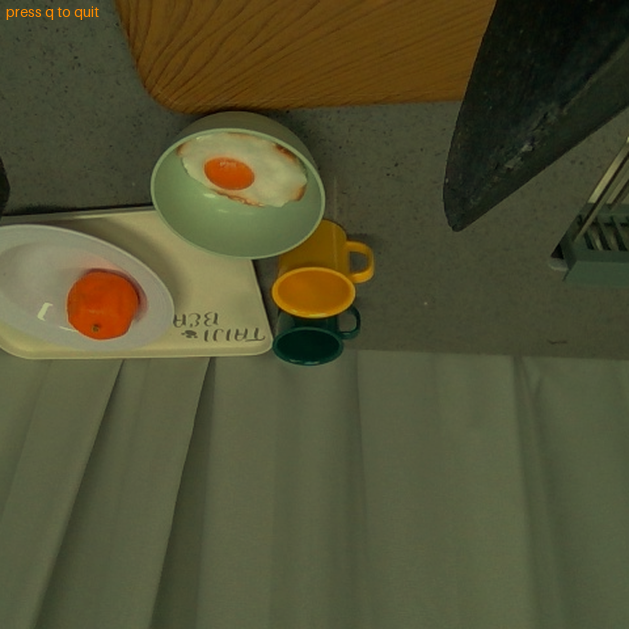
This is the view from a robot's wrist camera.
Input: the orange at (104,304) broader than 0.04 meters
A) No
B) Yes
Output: B
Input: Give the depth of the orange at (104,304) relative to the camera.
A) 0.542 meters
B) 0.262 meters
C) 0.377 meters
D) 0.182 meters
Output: A
